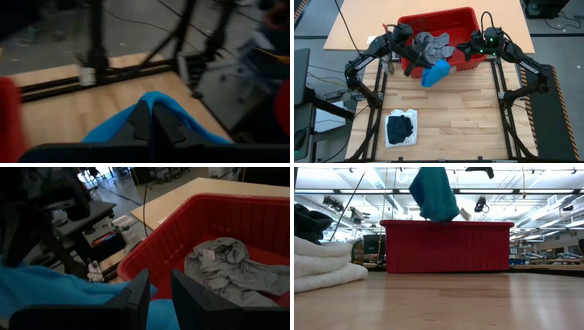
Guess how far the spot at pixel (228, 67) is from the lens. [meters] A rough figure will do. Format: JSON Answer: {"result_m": 2.4}
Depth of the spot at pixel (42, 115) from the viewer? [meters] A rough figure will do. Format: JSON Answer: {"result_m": 0.6}
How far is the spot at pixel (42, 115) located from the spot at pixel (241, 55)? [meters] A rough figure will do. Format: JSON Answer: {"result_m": 2.0}
